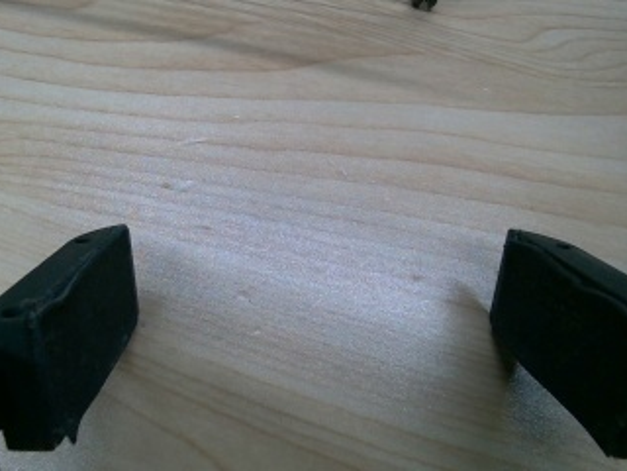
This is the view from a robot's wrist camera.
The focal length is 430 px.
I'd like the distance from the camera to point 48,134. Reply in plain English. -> 118 mm from the camera.
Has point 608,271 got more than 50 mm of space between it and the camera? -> Yes.
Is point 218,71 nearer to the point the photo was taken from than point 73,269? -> No.
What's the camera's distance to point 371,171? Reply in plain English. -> 120 mm from the camera.
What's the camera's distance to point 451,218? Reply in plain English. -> Around 115 mm.
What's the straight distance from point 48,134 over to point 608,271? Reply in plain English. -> Just about 138 mm.
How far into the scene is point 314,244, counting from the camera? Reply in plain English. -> It's 109 mm away.
